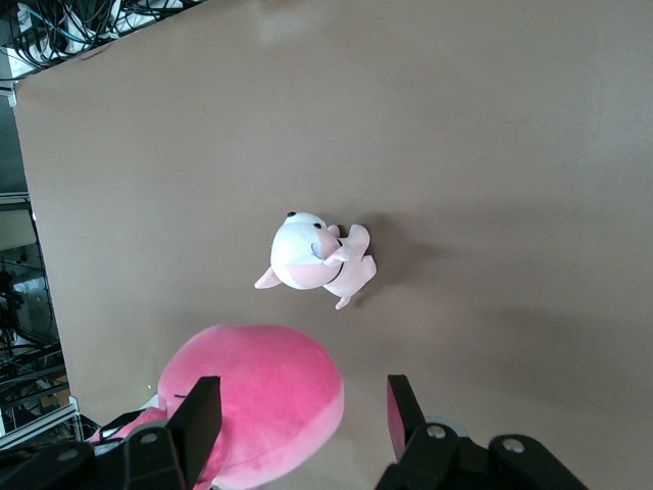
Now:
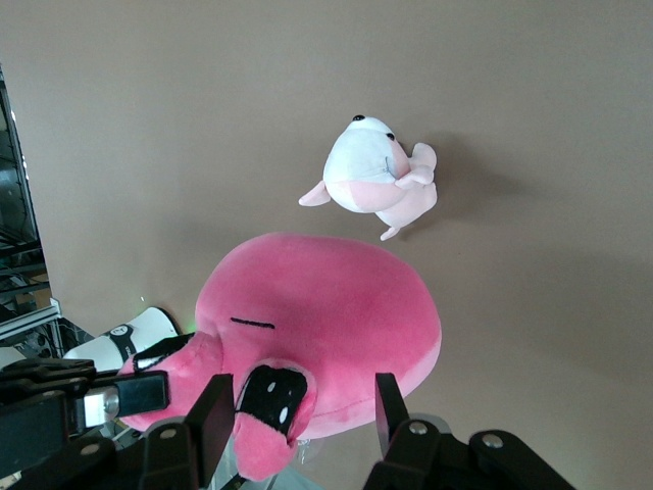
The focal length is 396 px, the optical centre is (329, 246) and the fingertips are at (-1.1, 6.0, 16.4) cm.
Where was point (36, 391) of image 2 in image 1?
[28, 457]
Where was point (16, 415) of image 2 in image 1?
[10, 473]
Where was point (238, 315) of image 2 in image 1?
[178, 392]
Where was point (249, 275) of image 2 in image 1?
[188, 361]
